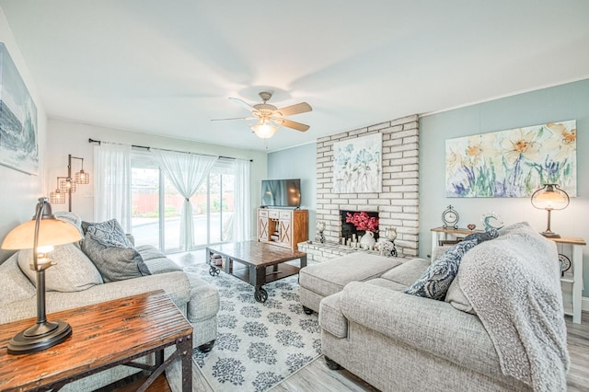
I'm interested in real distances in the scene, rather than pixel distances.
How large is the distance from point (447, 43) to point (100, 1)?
243cm

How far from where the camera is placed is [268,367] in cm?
178

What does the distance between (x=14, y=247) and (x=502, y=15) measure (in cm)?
298

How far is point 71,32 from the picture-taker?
1.83 metres

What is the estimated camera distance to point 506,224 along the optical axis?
301cm

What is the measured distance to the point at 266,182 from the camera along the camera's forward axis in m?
6.02

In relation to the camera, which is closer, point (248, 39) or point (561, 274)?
point (248, 39)

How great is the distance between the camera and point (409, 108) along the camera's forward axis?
3.40 m

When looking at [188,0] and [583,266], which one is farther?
[583,266]

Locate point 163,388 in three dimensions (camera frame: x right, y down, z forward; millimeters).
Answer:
(-711, 1045, 1354)

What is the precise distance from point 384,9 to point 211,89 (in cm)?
188

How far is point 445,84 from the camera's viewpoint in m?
2.67

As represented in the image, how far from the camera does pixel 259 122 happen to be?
110 inches

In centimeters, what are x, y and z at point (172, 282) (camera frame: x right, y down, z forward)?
(-84, 60, 172)

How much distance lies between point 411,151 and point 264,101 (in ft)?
7.56

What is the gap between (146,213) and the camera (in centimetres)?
484

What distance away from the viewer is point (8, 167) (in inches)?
69.8

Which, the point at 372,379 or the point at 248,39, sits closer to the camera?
the point at 372,379

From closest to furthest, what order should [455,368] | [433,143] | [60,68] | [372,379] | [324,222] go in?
1. [455,368]
2. [372,379]
3. [60,68]
4. [433,143]
5. [324,222]

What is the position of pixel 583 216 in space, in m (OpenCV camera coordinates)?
(2.96, 0.21, 2.56)

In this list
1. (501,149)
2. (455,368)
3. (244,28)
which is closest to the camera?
(455,368)

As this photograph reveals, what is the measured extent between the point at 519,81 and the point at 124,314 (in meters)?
3.95

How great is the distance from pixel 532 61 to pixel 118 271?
12.4 ft
